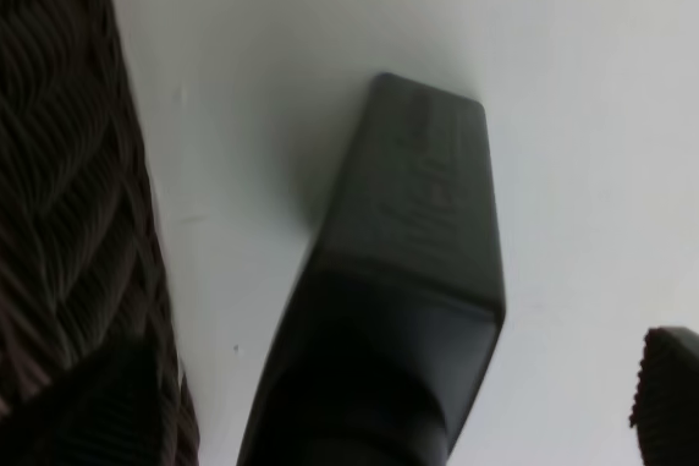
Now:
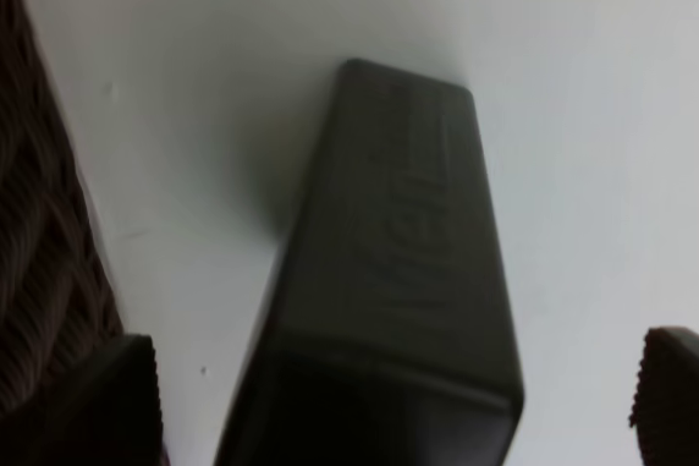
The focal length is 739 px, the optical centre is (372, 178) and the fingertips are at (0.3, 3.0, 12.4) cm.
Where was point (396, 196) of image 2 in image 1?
[416, 171]
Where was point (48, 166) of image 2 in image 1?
[124, 152]
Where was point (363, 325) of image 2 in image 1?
[387, 251]
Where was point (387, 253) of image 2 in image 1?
[407, 208]
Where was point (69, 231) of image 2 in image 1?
[136, 210]
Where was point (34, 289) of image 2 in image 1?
[110, 247]
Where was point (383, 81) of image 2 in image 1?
[408, 89]
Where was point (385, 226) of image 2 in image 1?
[406, 190]
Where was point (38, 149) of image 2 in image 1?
[118, 136]
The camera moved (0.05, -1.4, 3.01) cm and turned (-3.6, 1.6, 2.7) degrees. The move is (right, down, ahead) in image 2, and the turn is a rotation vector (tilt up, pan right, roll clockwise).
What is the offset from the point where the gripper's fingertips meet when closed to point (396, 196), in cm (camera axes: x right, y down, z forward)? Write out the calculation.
In image 1: (416, 171)
Lens distortion: small
Without the rotation = (416, 171) rotated by (3.6, -1.6, -2.7) degrees = (394, 123)
Disparity in y = 123 - 196 = -73 px
Pixels from centre = 123 - 178 = -55 px
Depth = (focal length * move down - pixels from centre * move ahead) / disparity = (739 * (-1.4) - (-55) * 3.01) / (-73) = (-1034.6 - (-165.55)) / (-73) = -869.05 / (-73) = 11.9 cm
Right of the camera = (x - centre x) * depth / focal length = (396 - 372) * 11.9 / 739 = 0.4 cm
Down from the camera = (y - centre y) * depth / focal length = (196 - 178) * 11.9 / 739 = 0.3 cm
Offset = (right, down, depth) - fingertips = (0.4, 0.3, 11.9) - (0.3, 3.0, 12.4) = (0.1, -2.7, -0.5) cm
Is that point where the fingertips would close? no
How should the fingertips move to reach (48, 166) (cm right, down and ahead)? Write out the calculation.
In image 1: (124, 152)
Lens distortion: small
Without the rotation = (124, 152) rotated by (3.6, -1.6, -2.7) degrees = (98, 117)
Disparity in x = 98 - 48 = 50 px
Pixels from centre = 98 - 372 = -274 px
Depth = (focal length * move right - pixels from centre * move ahead) / disparity = (739 * 0.05 - (-274) * 3.01) / 50 = (36.95 - (-824.74)) / 50 = 861.69 / 50 = 17.2 cm
Right of the camera = (x - centre x) * depth / focal length = (48 - 372) * 17.2 / 739 = -7.5 cm
Down from the camera = (y - centre y) * depth / focal length = (166 - 178) * 17.2 / 739 = -0.3 cm
Offset = (right, down, depth) - fingertips = (-7.5, -0.3, 17.2) - (0.3, 3.0, 12.4) = (-7.8, -3.3, 4.8) cm
Is that point where the fingertips would close? no
